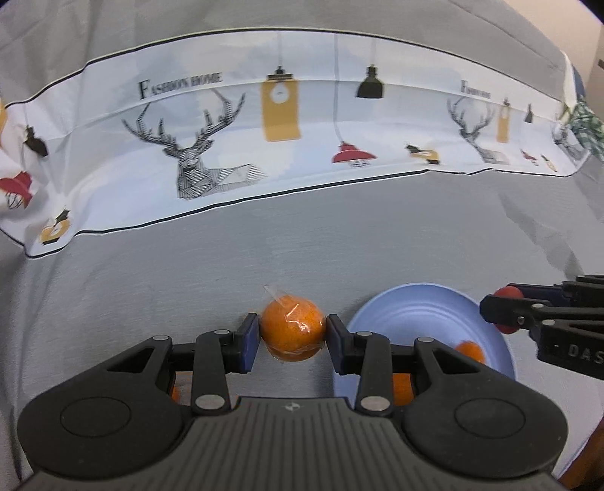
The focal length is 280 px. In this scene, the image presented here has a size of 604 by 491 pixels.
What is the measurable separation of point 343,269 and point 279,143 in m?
0.246

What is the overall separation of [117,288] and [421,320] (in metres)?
0.322

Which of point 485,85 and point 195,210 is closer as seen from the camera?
point 195,210

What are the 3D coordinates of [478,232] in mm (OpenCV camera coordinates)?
(277, -31, 359)

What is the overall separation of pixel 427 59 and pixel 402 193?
1.014 ft

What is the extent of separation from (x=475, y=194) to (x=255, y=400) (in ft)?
1.636

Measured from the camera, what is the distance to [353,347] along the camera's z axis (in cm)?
10.3

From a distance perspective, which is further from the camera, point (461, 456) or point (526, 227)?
point (526, 227)

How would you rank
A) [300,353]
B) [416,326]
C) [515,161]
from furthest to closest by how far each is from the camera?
[515,161]
[416,326]
[300,353]

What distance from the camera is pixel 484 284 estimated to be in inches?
12.01

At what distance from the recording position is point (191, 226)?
322 mm

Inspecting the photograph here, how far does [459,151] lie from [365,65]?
10.55 inches

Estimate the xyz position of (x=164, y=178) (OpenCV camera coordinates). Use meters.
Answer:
(-0.193, -0.110, 0.373)

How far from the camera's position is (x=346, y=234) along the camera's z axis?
0.335m

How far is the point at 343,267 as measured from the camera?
306mm

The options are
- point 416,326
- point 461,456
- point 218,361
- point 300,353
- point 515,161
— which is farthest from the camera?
point 515,161

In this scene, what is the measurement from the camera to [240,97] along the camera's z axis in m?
0.387

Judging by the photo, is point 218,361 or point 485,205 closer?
point 218,361

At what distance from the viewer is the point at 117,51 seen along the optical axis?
0.846ft

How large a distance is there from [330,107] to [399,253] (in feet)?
0.941

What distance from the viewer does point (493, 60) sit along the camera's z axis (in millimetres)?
433

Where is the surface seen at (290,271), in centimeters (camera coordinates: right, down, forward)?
(-0.6, 2.0, 29.8)

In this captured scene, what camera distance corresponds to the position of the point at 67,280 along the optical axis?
249 millimetres
